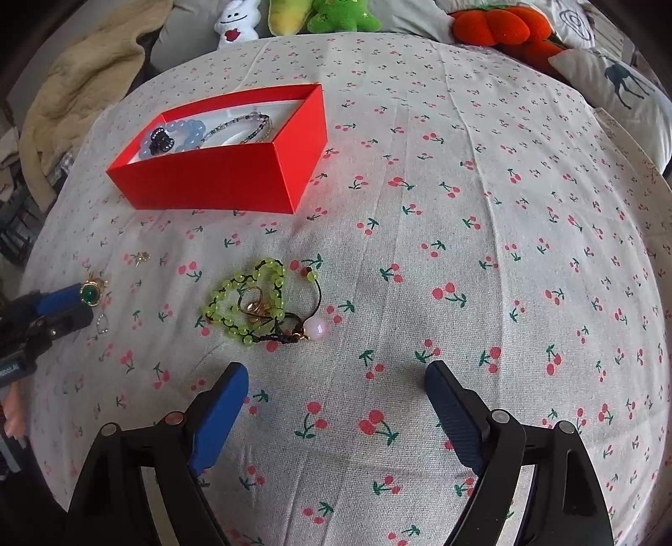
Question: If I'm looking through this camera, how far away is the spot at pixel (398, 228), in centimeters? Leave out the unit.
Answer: 14.6

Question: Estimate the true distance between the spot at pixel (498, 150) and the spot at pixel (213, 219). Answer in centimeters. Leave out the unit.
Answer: 25.0

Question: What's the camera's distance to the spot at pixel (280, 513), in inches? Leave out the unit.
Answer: 3.2

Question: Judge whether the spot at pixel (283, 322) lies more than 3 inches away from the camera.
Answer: Yes.

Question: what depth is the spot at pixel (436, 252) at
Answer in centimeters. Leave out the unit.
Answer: 13.9

